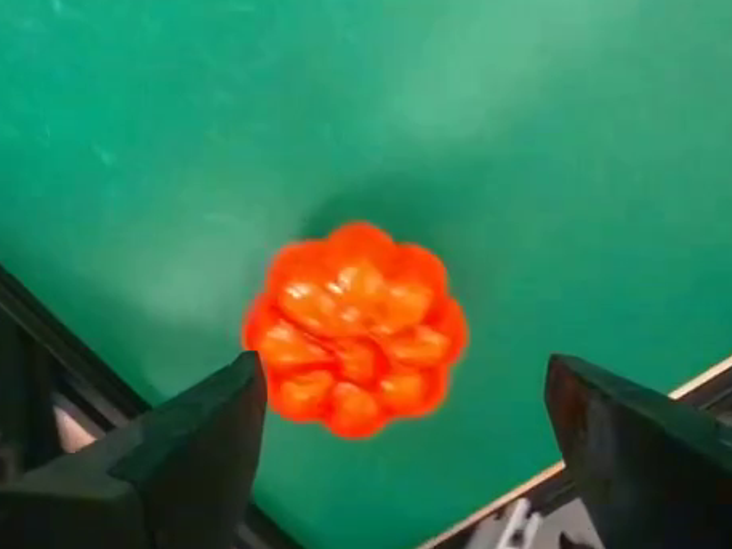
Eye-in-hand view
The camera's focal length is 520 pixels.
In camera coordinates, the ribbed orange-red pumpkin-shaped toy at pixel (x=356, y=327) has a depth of 17.6 cm.
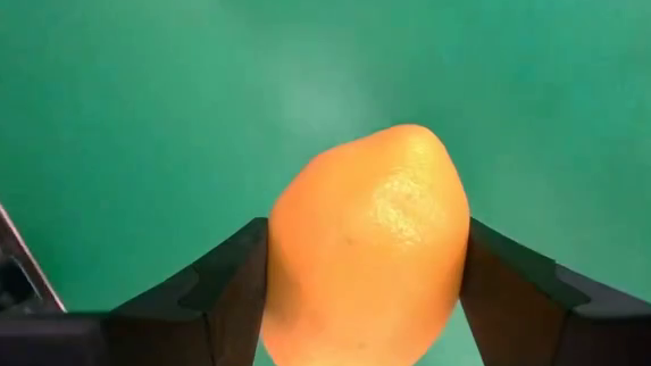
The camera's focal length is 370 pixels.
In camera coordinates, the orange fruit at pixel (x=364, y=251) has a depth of 8.7 cm.
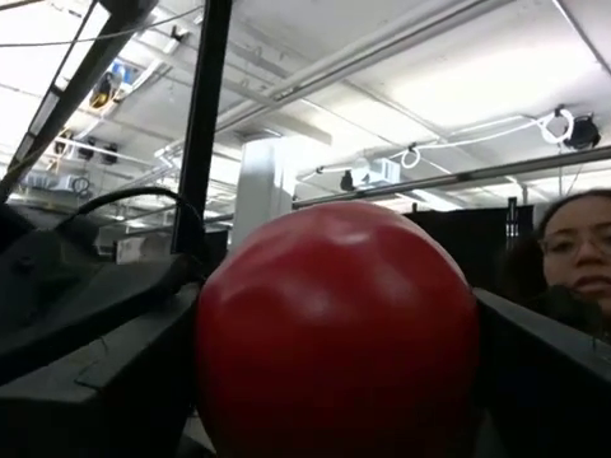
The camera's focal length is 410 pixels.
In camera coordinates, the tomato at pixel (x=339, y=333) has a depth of 7.7 cm.
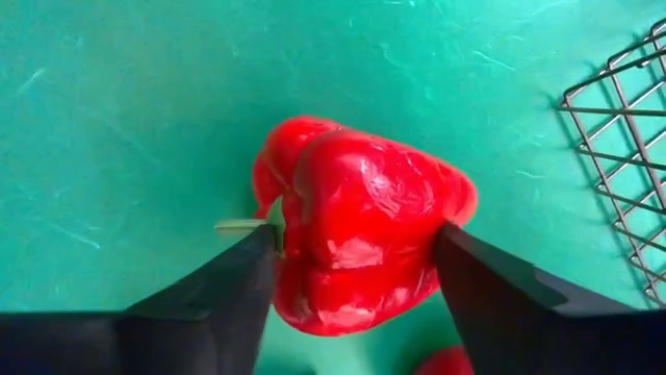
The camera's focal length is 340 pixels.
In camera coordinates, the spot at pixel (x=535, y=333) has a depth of 6.2 cm.
